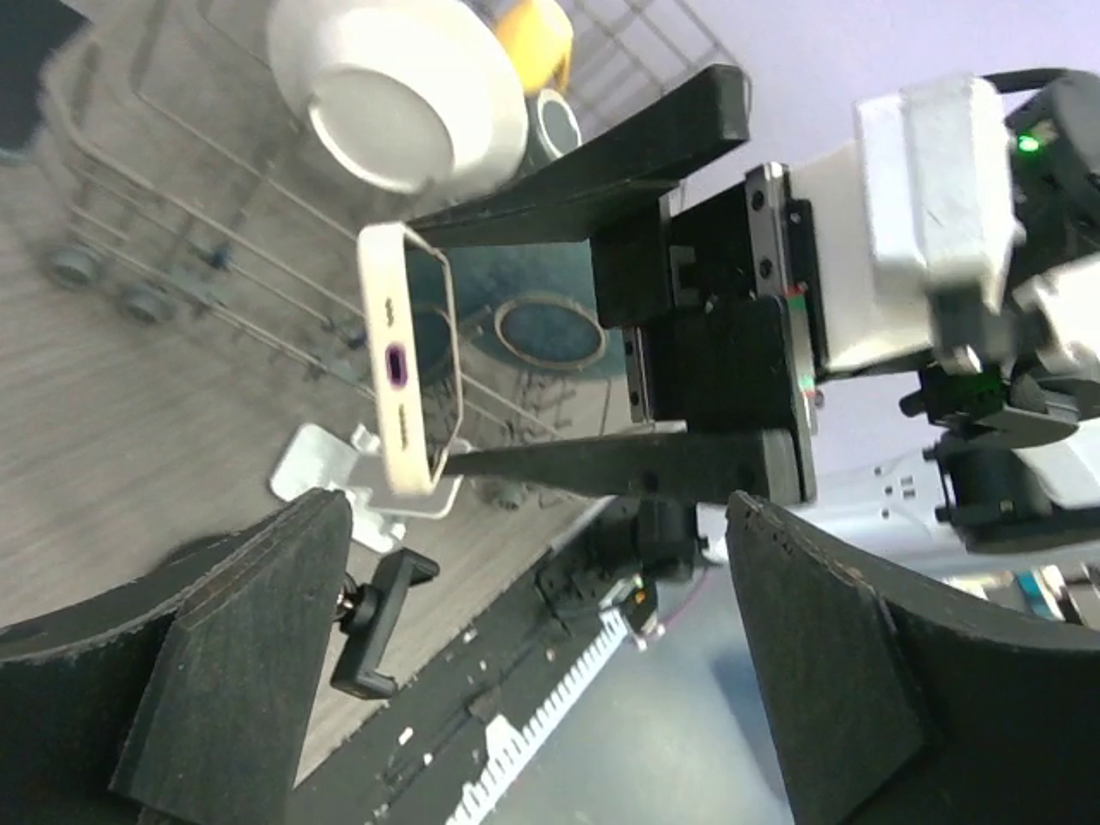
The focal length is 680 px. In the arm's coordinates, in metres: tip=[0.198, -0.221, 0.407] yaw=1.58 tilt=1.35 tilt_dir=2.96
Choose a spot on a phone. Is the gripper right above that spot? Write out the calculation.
Phone: pixel (418, 439)
Spot straight below the gripper: (140, 631)
Error right in the image ≈ -0.011 m, ignoring height (the point only appears right of the landing spot because of the viewpoint)
Error up in the image ≈ 0.021 m
Image right, in the arm's axes = (cos(yaw), sin(yaw)) = (cos(1.58), sin(1.58)) = (-0.009, 1.000)
Image up, in the arm's axes = (-sin(yaw), cos(yaw)) = (-1.000, -0.009)
Move = error right × image right + error up × image up = -0.011 × (-0.009, 1.000) + 0.021 × (-1.000, -0.009) = (-0.021, -0.011) m
New position = tip + move = (0.198, -0.221) + (-0.021, -0.011) = (0.177, -0.232) m
Length of the move = √((-0.021)² + (-0.011)²) = 0.024 m
Lined up (within 0.02 m)? 0.024 ≥ 0.02, so no
